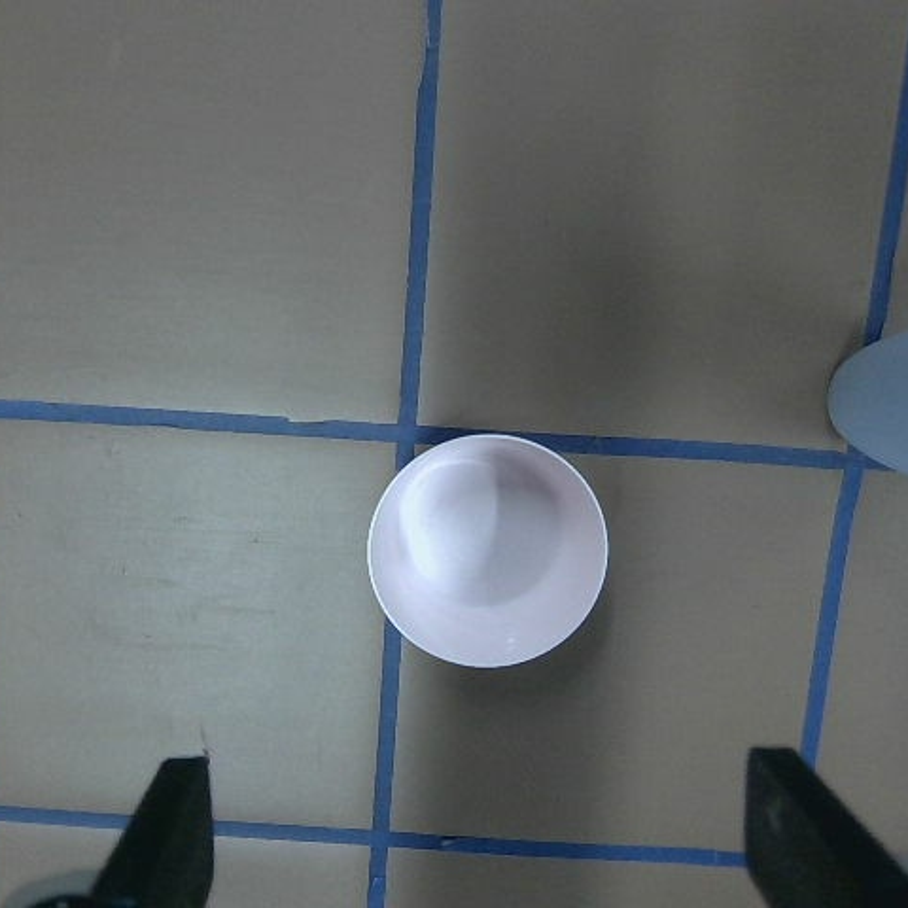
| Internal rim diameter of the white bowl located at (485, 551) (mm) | 108 |
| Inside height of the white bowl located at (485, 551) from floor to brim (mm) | 42 |
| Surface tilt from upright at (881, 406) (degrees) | 4 |
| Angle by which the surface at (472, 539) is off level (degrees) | 1 |
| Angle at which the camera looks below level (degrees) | 80 |
